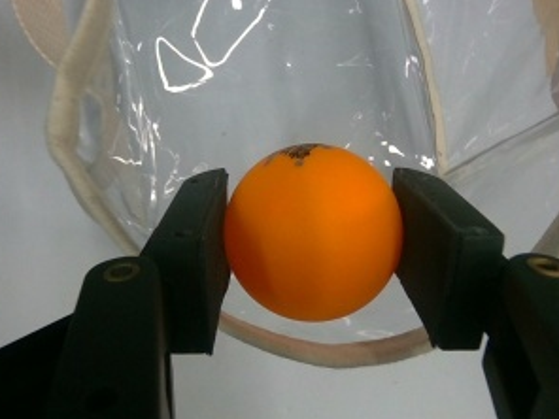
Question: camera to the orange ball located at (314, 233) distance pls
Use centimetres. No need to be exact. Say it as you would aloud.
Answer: Nine centimetres.

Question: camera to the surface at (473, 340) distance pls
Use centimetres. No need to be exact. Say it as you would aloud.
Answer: Eight centimetres.

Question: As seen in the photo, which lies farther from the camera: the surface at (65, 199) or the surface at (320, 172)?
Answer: The surface at (65, 199).

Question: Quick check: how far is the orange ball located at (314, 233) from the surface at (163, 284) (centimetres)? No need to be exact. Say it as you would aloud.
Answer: Three centimetres.

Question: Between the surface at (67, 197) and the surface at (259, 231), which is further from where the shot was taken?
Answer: The surface at (67, 197).

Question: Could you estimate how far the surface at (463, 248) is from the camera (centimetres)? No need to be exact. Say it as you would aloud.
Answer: Seven centimetres.

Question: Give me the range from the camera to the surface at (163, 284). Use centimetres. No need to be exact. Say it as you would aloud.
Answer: Eight centimetres.

